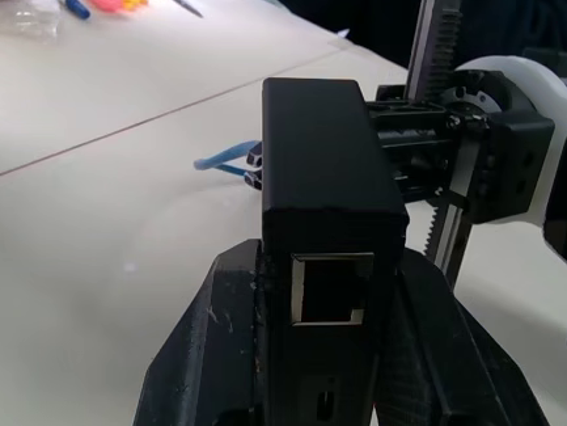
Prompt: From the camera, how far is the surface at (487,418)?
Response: Approximately 0.060 m.

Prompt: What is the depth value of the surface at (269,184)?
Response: Approximately 0.077 m.

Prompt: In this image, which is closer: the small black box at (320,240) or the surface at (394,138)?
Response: The small black box at (320,240).

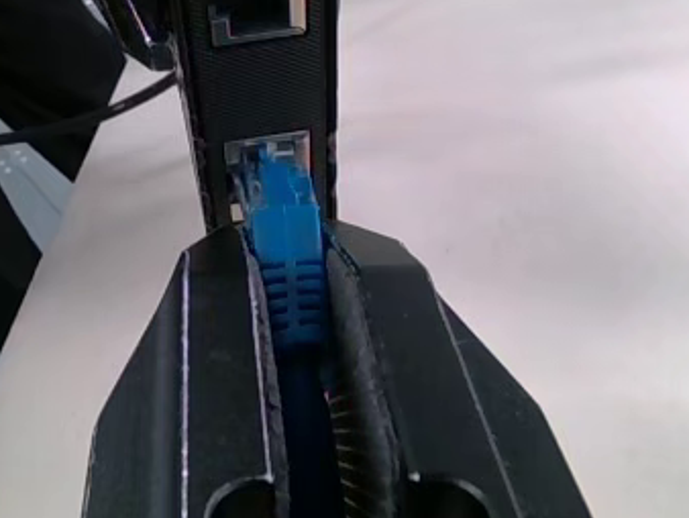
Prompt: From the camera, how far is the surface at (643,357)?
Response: Approximately 0.205 m.

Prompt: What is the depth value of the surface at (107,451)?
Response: Approximately 0.064 m.

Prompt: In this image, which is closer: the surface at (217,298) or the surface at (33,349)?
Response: The surface at (217,298).

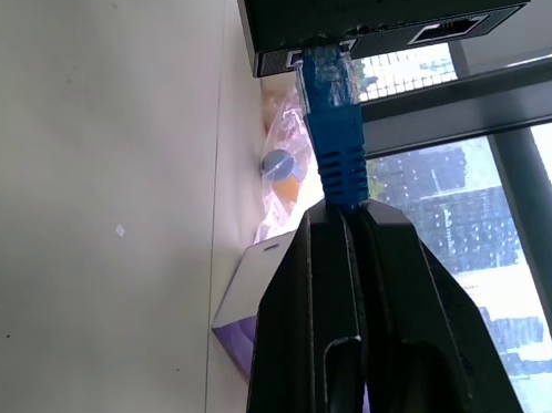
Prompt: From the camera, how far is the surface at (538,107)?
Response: Approximately 0.962 m.

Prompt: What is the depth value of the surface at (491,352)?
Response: Approximately 0.063 m.

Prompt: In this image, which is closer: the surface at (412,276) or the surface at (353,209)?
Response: The surface at (412,276).

